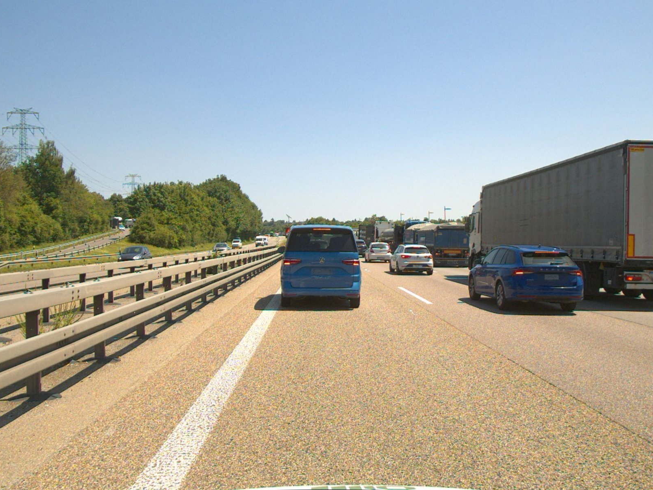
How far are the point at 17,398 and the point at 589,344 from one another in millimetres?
8047

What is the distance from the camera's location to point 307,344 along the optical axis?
10.0 meters

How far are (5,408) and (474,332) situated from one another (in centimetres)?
784

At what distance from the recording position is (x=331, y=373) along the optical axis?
7936 millimetres

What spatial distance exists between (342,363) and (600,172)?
12.1 m

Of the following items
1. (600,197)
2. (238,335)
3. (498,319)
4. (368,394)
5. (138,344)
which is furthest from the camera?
(600,197)

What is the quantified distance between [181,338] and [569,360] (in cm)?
592

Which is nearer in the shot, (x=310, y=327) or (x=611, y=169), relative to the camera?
(x=310, y=327)

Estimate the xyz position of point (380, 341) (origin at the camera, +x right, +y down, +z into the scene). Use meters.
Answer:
(0.86, 1.46, 10.49)

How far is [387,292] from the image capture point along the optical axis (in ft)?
69.0

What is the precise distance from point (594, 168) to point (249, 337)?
11777mm

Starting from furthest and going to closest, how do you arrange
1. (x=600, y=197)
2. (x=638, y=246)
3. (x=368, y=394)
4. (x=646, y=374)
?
(x=600, y=197) → (x=638, y=246) → (x=646, y=374) → (x=368, y=394)

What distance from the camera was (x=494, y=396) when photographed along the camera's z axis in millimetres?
6662

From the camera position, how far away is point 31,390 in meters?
6.36

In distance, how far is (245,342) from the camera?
1024 cm

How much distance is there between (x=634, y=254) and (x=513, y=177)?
31.6 feet

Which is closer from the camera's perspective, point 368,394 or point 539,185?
point 368,394

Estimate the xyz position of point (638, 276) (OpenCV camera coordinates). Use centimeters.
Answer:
(767, 74, 1617)

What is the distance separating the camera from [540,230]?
871 inches

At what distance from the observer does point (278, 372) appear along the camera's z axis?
7852mm

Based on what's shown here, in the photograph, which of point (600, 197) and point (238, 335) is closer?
point (238, 335)

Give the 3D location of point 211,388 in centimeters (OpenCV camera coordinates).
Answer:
(-124, 147, 710)

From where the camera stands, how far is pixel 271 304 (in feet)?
54.9
